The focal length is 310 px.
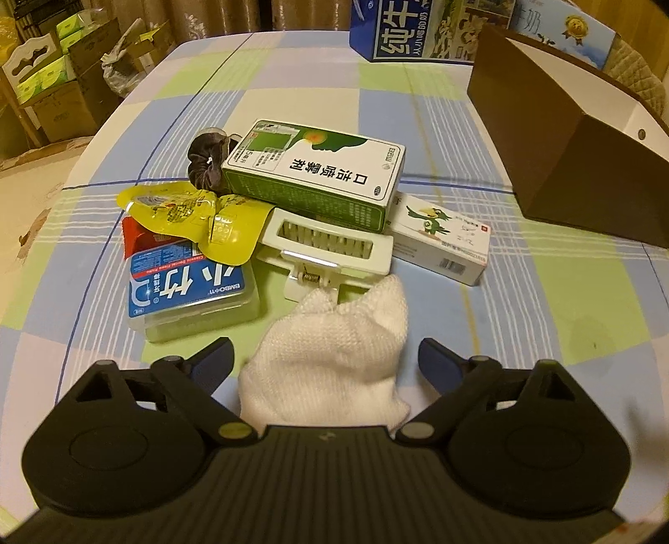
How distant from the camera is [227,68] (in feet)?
1.284

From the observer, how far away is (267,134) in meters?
0.205

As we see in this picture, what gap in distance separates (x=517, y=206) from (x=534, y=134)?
71 millimetres

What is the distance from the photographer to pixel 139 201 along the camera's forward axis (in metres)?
0.185

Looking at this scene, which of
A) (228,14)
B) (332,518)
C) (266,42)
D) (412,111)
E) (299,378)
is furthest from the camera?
(228,14)

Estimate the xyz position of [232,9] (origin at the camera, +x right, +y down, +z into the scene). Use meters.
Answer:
(-0.422, -1.155, 1.006)

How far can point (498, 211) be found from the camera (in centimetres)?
24.9

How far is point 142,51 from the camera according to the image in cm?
69.0

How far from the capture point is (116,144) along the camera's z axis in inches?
11.73

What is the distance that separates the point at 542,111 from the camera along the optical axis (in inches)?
7.78

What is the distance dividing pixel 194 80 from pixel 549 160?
457mm

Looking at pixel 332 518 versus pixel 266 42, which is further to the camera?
pixel 266 42

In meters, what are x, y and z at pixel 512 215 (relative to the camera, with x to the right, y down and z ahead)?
(0.170, -0.048, 0.248)

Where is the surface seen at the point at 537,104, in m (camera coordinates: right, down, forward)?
(0.186, -0.144, 0.203)

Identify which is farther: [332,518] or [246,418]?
[246,418]

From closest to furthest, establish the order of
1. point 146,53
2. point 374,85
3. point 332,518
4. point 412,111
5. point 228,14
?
point 332,518
point 412,111
point 374,85
point 146,53
point 228,14

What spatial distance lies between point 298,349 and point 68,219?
0.945 ft

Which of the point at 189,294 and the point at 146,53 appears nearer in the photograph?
the point at 189,294

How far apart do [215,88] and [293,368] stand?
1.275 ft

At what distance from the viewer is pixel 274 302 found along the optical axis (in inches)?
7.83

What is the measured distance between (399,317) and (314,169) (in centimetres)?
10.4

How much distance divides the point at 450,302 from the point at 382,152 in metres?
0.108

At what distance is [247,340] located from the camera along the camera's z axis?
184mm
